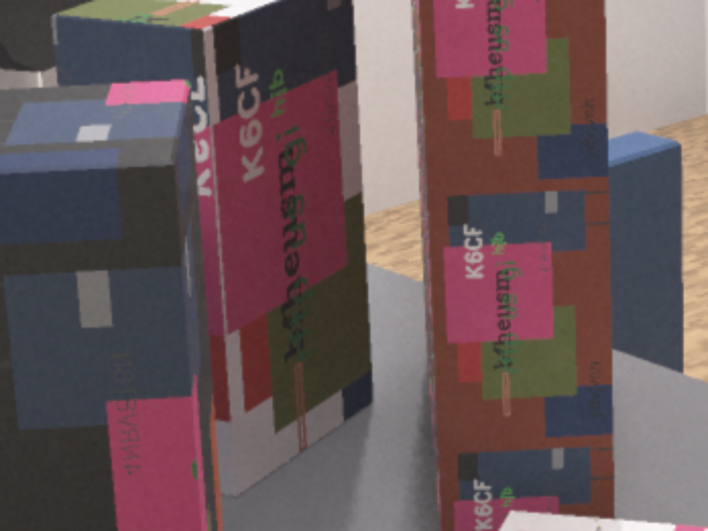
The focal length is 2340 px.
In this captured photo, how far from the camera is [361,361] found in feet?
2.857

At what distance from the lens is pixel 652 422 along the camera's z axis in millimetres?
852

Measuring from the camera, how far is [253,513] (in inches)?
31.37

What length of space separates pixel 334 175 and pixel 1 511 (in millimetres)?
330

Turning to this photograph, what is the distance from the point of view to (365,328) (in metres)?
0.870

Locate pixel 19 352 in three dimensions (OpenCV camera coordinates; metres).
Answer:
(-0.073, 0.019, 0.515)

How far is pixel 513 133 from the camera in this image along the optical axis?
0.695m

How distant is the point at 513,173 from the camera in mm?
699

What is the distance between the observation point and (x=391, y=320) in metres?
0.966

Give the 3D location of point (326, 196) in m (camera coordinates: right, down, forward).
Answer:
(-0.010, -0.025, 0.834)

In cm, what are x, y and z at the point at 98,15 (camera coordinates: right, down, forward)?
(-8.5, -8.3, 78.2)

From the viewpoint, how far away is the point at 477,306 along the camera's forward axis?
0.713 m

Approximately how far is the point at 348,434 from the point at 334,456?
20 millimetres

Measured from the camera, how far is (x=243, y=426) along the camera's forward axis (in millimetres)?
807
